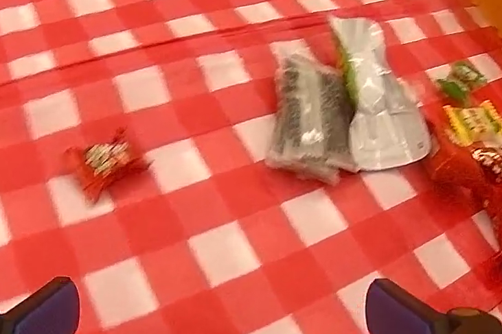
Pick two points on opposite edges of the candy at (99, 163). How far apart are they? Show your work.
Physical size: about 3.4 cm
Endpoints: (77, 178), (131, 143)
Apparent size = sqrt((131 - 77)^2 + (178 - 143)^2) = 64 px
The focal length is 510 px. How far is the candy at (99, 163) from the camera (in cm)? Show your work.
Depth = focal length * physical size / apparent size = 510 * 3.4 / 64 = 27.1 cm
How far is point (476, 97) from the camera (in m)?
0.357
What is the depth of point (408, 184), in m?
0.297
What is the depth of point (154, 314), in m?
0.228
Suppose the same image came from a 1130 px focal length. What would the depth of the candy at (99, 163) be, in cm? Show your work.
Depth = focal length * physical size / apparent size = 1130 * 3.4 / 64 = 60.0 cm
